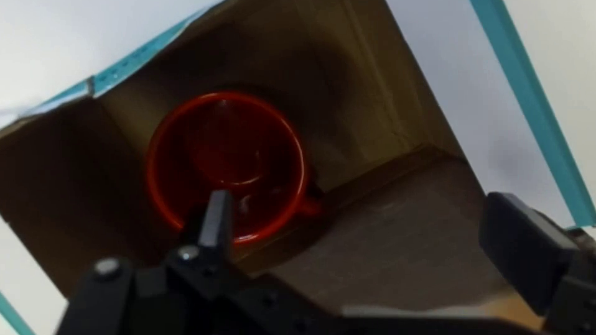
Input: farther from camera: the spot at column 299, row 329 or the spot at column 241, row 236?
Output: The spot at column 241, row 236
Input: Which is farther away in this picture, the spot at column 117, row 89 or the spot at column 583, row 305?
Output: The spot at column 117, row 89
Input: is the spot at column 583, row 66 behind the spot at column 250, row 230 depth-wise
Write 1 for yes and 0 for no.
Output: 1
